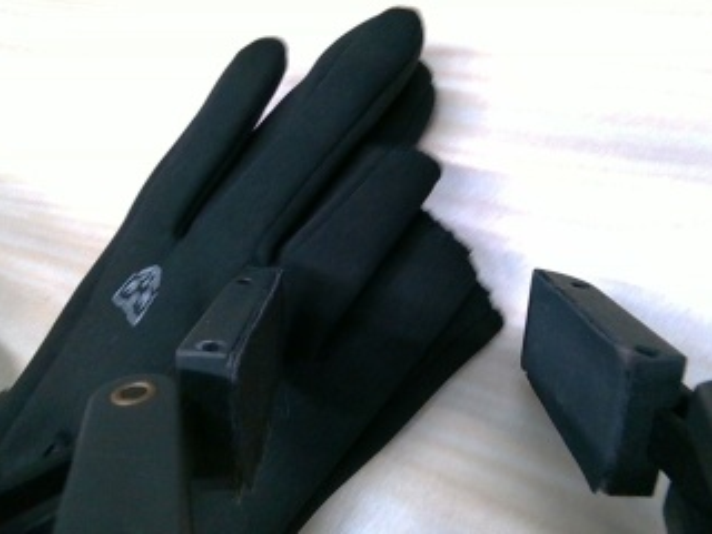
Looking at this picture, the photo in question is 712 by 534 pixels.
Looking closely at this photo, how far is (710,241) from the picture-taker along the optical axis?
0.366 ft

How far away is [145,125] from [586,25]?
158mm

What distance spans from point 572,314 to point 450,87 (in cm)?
9.3

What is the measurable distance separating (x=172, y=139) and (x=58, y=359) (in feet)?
0.287

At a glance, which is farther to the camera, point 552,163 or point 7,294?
point 7,294

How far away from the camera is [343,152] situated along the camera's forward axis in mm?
123

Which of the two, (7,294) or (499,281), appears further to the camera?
(7,294)

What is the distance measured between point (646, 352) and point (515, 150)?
0.265 feet

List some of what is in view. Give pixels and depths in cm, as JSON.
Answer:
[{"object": "glove", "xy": [254, 201], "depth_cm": 12.6}]

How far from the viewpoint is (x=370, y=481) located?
0.393 ft

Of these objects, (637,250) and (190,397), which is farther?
(637,250)

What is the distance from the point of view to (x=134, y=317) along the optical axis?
131mm

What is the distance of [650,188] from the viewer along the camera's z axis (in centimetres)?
12.0

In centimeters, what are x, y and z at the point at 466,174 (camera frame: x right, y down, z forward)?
(3.1, -2.6, 13.8)

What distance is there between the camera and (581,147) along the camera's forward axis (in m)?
0.129

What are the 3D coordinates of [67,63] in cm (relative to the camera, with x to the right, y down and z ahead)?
(-13.2, -9.3, 22.0)

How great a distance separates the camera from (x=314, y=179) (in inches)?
4.79

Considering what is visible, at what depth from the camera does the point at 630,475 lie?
0.072 meters
